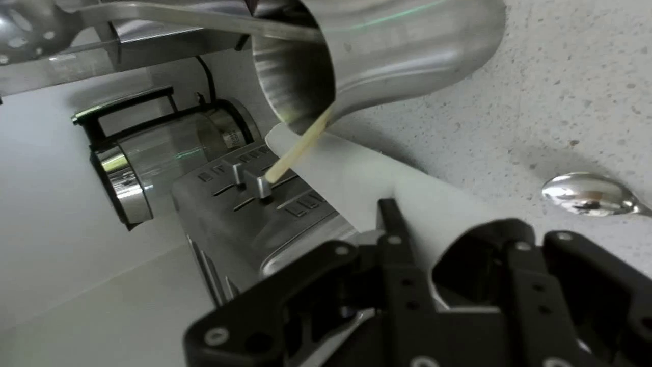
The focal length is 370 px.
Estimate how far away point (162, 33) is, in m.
0.40
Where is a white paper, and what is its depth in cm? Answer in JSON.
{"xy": [428, 203], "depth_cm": 14.8}
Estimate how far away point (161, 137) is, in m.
0.62
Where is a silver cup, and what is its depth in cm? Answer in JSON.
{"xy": [407, 46], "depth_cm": 22.2}
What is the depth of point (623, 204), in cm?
24.3
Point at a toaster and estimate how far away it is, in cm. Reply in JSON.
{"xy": [240, 203], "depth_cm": 35.8}
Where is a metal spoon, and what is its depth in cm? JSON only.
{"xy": [586, 193], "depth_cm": 25.1}
